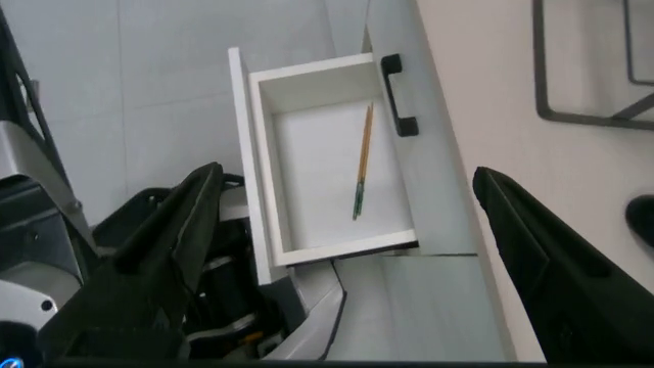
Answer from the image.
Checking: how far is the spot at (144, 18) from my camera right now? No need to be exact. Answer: ~1261 mm
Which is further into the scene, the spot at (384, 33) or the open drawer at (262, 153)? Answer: the open drawer at (262, 153)
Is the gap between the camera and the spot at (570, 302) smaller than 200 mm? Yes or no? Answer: yes
